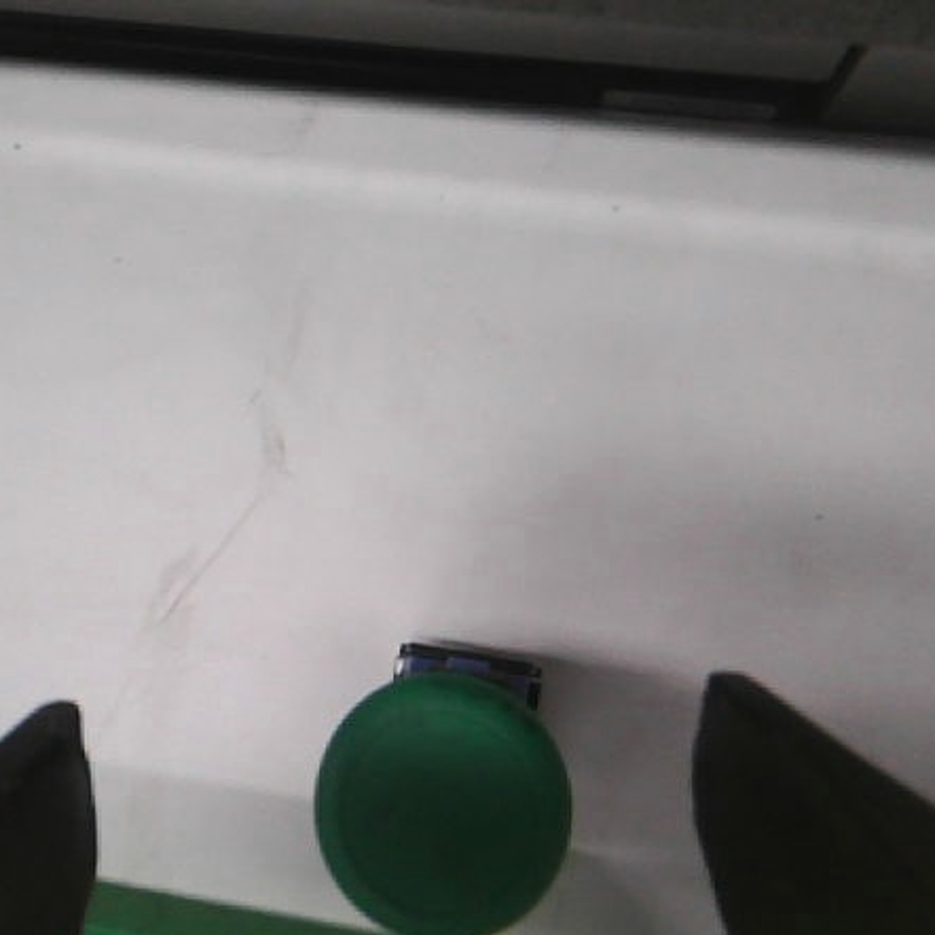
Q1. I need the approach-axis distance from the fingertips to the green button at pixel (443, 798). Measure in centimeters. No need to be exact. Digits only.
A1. 3

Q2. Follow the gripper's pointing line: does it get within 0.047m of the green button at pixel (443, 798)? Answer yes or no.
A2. Yes.

